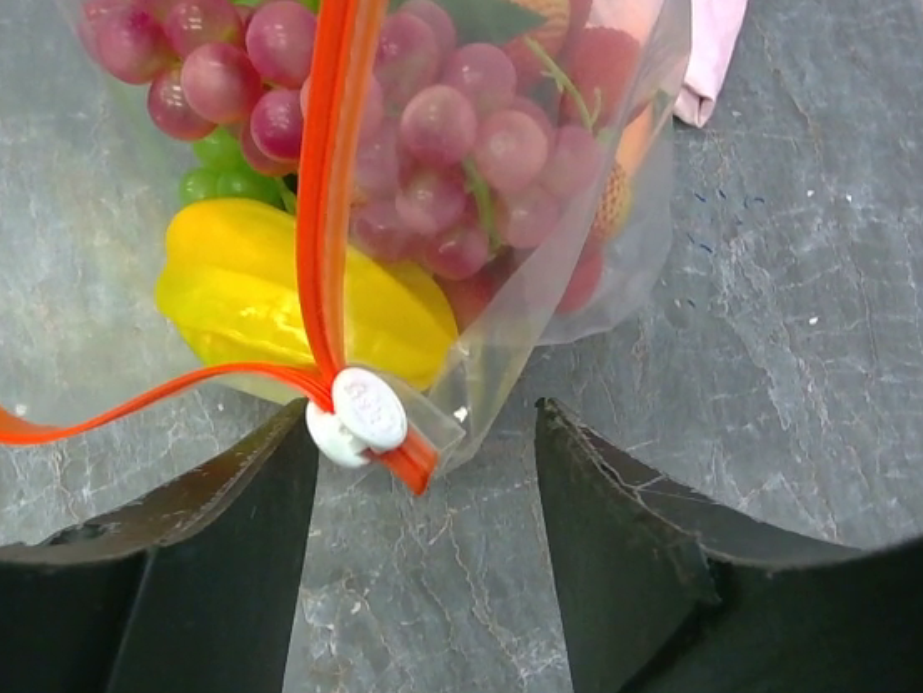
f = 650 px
Estimate how far the white slider at pixel (x=368, y=414) sits to the left or right of the gripper tips. Use a full sentence.
With respect to the gripper tips, the lateral displacement of the white slider at pixel (x=368, y=414) is 1.0 centimetres to the left.

Quick one: depth of the white slider at pixel (x=368, y=414)? Use a full sentence.
The distance from the camera to the white slider at pixel (x=368, y=414) is 11.6 centimetres.

